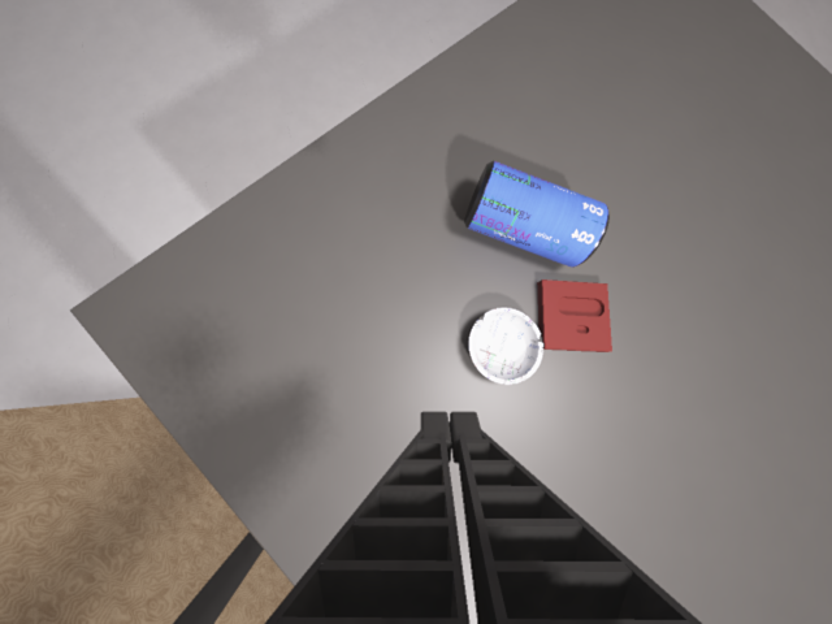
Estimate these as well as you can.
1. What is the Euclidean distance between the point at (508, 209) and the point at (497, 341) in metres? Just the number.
0.126
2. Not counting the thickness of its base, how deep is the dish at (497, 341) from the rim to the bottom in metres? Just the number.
0.015
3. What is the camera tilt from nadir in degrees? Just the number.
12
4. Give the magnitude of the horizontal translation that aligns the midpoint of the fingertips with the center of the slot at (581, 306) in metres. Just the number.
0.198
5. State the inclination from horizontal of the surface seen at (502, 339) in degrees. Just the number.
0
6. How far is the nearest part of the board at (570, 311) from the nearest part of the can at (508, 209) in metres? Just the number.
0.015
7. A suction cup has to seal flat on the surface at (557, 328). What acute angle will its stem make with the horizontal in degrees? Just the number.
90
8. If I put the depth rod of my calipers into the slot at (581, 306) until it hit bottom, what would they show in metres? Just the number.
0.006
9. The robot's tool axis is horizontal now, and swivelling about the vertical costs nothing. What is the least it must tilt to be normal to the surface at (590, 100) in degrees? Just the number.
90
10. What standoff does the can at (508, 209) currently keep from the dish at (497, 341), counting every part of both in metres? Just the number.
0.061
